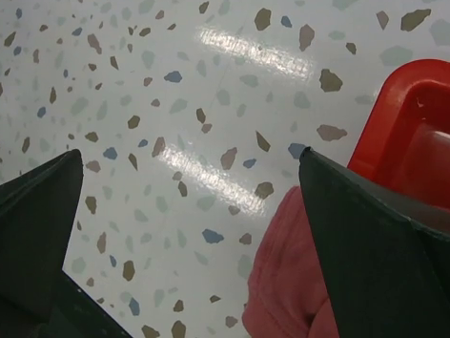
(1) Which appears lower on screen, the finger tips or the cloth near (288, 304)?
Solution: The cloth near (288, 304).
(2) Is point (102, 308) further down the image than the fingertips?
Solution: Yes.
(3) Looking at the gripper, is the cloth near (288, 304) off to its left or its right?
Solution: Right.
